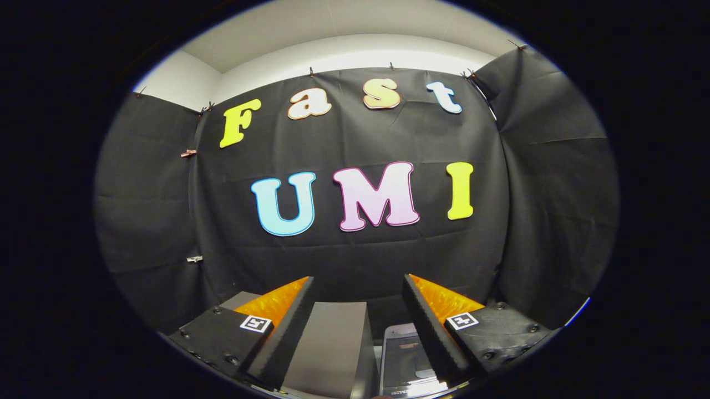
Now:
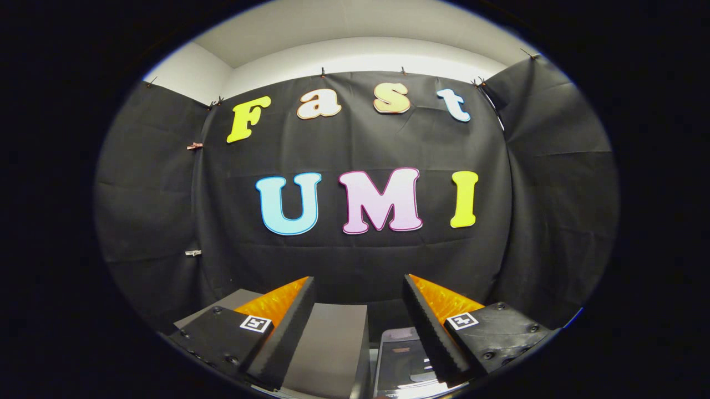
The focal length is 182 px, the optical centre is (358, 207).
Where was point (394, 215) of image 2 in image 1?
[390, 210]
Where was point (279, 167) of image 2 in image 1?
[273, 168]
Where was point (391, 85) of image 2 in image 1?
[380, 80]
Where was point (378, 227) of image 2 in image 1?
[375, 223]
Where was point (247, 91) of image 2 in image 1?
[237, 95]
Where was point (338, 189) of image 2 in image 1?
[333, 187]
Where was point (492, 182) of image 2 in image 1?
[487, 172]
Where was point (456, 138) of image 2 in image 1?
[449, 130]
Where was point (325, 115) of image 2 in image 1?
[316, 114]
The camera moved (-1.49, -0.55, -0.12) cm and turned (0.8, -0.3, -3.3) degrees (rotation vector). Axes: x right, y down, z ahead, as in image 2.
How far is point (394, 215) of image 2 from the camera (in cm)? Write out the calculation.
In image 1: (390, 210)
Lens distortion: small
Corrected for the turn = (390, 210) rotated by (-0.8, 0.3, 3.3) degrees = (391, 214)
Parallax in x = 391 - 394 = -3 px, too small to triangulate
Depth by eye: about 80.5 cm
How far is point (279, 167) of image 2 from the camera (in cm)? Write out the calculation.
In image 1: (273, 168)
Lens distortion: too large to triangulate
Depth by eye: about 81.6 cm
